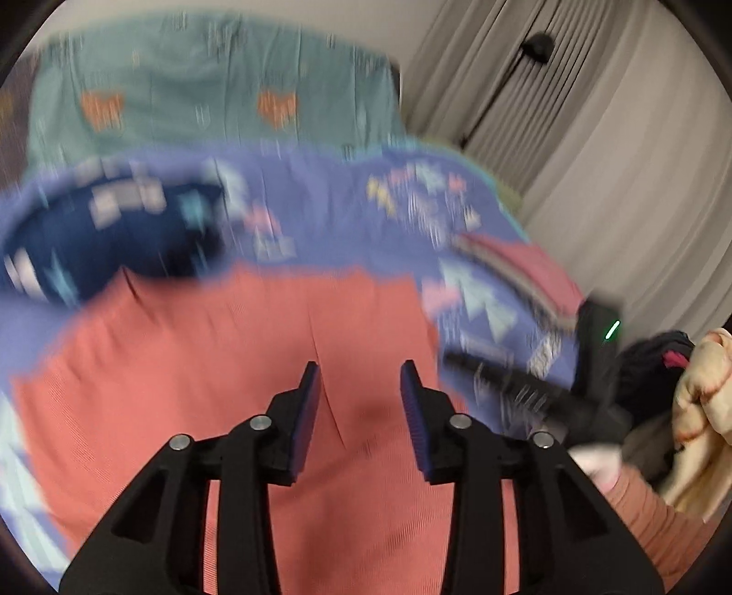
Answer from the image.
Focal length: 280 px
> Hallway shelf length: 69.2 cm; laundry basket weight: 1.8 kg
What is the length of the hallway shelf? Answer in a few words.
69.2 cm
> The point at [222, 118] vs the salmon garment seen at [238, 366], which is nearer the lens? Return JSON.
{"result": "salmon garment seen at [238, 366]"}
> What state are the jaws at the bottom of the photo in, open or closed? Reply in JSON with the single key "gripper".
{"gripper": "open"}
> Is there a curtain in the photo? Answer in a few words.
Yes, there is
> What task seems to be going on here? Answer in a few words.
Folding or spreading out clothing
